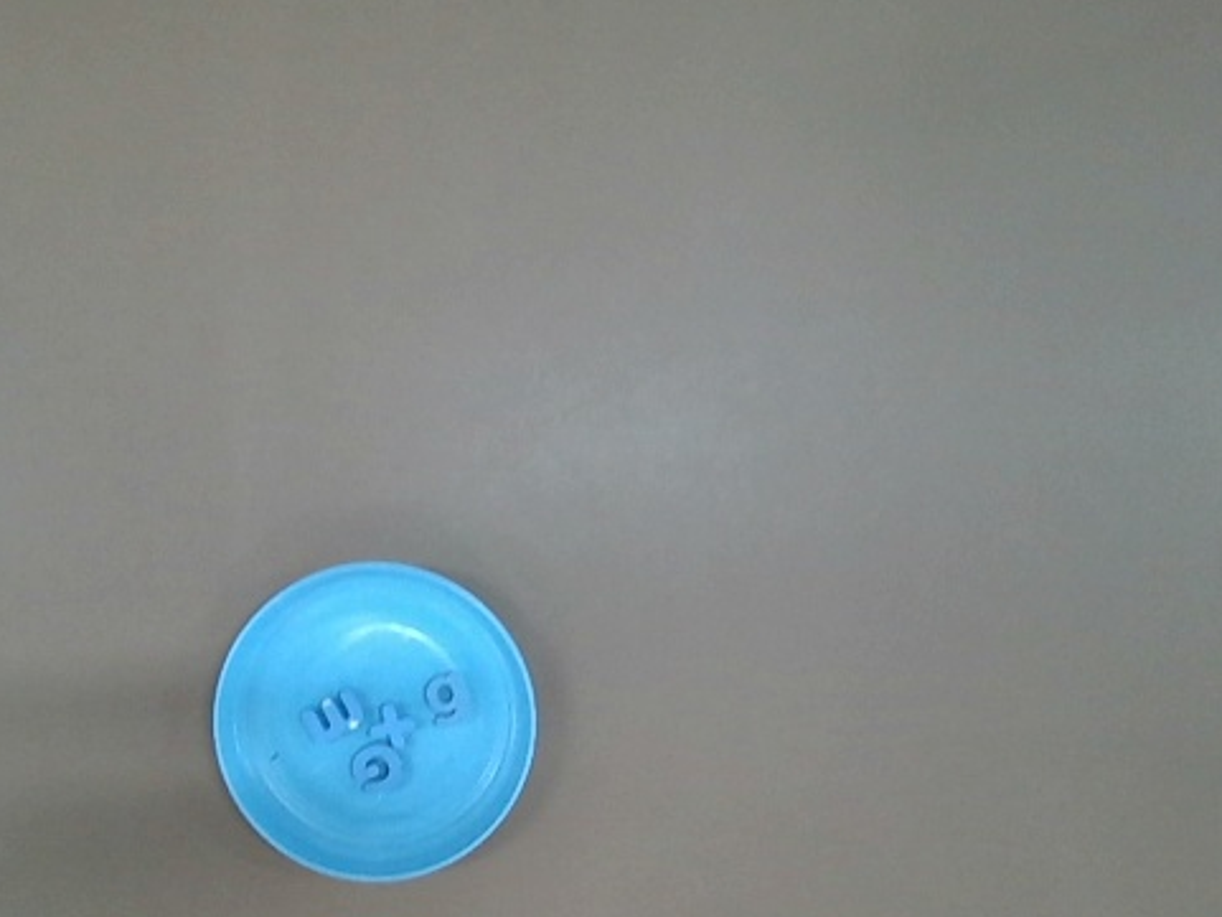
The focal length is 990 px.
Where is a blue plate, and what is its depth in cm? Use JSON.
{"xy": [374, 707], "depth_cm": 62.4}
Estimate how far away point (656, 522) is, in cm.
62.4
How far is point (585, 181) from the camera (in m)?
0.610
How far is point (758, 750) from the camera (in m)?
0.634
